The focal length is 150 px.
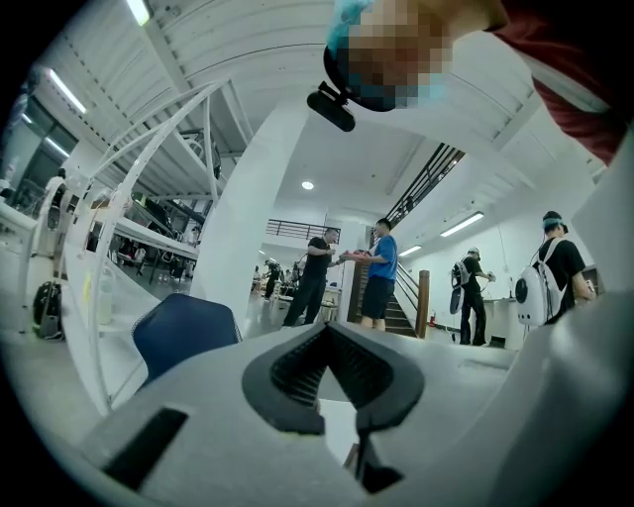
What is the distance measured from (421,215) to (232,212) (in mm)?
3737

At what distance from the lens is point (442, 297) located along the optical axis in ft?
10.49

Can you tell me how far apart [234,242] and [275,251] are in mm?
5708

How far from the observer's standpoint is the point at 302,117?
1.10 m

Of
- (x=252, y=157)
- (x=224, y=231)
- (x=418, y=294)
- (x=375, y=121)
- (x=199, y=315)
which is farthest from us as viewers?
(x=418, y=294)

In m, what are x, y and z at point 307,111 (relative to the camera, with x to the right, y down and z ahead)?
(-0.135, -1.373, 1.160)

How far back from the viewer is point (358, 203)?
7.08 m

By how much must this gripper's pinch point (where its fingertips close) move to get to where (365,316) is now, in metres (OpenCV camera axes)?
(0.417, 0.596, 1.236)

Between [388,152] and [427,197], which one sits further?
[388,152]

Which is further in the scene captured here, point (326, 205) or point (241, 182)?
point (326, 205)

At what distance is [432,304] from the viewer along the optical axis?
137.74 inches

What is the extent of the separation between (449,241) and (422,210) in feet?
4.69

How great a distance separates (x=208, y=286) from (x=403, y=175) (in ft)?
21.82

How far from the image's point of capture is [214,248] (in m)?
0.65

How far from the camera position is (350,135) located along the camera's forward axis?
413.0 centimetres

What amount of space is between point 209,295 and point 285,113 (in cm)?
137.6

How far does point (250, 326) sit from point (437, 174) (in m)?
4.55

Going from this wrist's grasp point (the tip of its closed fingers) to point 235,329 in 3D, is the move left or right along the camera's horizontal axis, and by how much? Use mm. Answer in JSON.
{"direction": "left", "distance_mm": 347}

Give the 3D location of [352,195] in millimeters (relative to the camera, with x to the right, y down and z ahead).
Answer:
(1496, -2627, 6909)

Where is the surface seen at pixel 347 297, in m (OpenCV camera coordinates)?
(0.442, 0.818, 2.453)

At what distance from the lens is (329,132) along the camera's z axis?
415.9cm

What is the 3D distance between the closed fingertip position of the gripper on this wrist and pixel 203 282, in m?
0.76

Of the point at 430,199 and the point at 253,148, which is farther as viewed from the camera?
the point at 430,199

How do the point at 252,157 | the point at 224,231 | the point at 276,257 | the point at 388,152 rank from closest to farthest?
the point at 224,231
the point at 252,157
the point at 388,152
the point at 276,257

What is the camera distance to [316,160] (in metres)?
5.43

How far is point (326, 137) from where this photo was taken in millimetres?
4352

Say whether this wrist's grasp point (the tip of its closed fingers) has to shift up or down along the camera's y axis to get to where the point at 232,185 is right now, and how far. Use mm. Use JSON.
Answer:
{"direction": "up", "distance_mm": 415}
